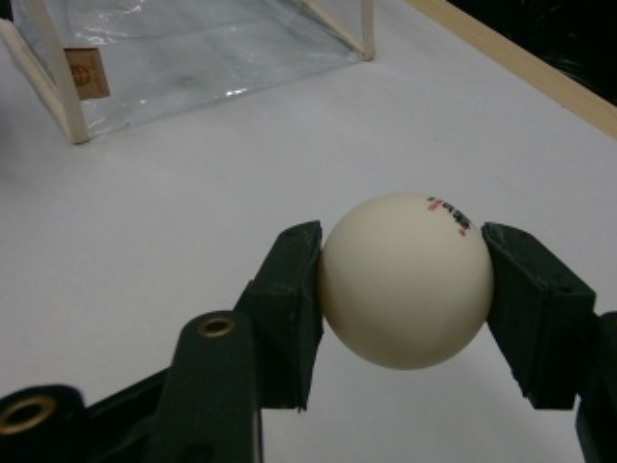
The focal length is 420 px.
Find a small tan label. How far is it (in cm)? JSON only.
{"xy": [87, 74], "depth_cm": 24.5}
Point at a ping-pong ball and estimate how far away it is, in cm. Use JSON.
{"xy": [405, 267], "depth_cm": 8.2}
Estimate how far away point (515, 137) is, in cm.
33.7
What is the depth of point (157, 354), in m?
0.190
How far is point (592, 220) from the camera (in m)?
0.288
